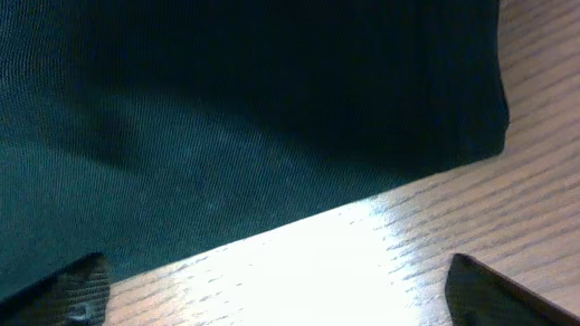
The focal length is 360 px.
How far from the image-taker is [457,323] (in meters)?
0.087

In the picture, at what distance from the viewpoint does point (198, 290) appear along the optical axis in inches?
5.66

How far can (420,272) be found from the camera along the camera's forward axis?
0.460ft

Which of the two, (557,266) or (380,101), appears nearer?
(380,101)

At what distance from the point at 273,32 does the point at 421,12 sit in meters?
0.045

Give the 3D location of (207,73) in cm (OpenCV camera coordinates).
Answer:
(-2.6, -2.9, 11.4)

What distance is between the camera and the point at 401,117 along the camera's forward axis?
119 millimetres

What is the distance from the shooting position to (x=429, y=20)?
10.9 centimetres

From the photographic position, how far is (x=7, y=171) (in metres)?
0.127

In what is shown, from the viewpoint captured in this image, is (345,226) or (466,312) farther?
(345,226)

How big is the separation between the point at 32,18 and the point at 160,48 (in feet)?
0.135

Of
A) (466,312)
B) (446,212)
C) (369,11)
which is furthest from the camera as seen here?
(446,212)

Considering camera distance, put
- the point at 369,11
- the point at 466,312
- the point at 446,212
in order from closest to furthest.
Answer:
the point at 466,312
the point at 369,11
the point at 446,212

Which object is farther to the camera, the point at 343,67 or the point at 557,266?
the point at 557,266

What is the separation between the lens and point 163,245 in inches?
5.35

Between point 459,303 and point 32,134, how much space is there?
0.140 metres

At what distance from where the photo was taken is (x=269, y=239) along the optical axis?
0.446 ft

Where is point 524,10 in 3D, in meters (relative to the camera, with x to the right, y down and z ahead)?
(0.070, -0.046, 0.109)

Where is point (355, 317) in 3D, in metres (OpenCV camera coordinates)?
(0.026, 0.062, 0.147)

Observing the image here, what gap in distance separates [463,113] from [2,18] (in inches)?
5.90

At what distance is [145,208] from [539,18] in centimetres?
14.3

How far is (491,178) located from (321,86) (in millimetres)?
67

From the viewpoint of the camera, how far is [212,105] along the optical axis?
11.8cm
